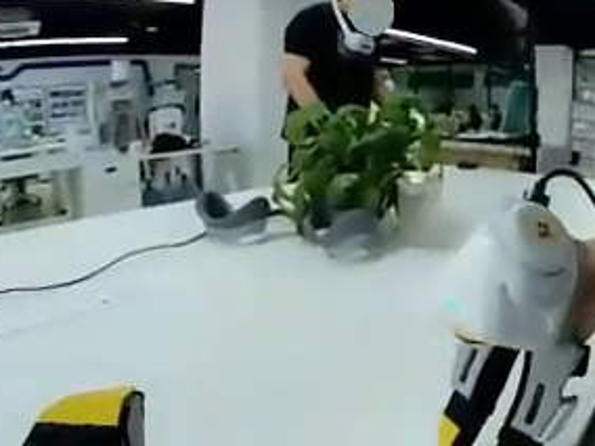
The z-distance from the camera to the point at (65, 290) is 25.6 inches.
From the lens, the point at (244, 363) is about 18.1 inches away.
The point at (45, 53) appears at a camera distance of 190.9 inches.
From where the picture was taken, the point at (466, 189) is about 50.0 inches away.
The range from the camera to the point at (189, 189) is 125.3 inches.
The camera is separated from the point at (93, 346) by 19.2 inches.
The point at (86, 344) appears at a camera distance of 19.4 inches.
